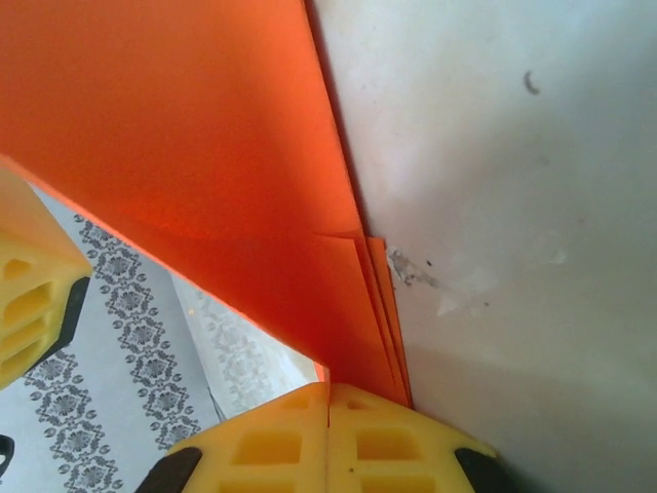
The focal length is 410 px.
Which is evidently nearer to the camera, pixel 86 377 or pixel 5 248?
pixel 5 248

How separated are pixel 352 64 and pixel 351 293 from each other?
4.0 centimetres

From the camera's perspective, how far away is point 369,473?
0.057 metres

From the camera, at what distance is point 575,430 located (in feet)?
0.158

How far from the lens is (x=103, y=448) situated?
2.012ft

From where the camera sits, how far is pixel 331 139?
0.233ft

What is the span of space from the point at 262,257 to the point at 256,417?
0.096 feet

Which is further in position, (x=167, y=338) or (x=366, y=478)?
(x=167, y=338)

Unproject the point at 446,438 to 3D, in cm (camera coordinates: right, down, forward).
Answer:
(1.9, 3.1, 6.5)

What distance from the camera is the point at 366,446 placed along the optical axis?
7.0cm

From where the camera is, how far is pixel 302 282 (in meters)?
0.079

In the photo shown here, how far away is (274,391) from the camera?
19.4cm

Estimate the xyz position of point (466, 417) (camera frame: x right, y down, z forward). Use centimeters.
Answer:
(2.3, 2.8, 6.6)

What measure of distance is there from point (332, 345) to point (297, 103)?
0.155ft

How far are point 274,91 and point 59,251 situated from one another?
0.172 ft

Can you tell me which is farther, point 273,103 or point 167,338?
point 167,338

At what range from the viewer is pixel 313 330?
8.2 cm

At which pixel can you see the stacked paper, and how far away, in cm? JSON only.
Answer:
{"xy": [185, 134], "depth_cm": 6.9}
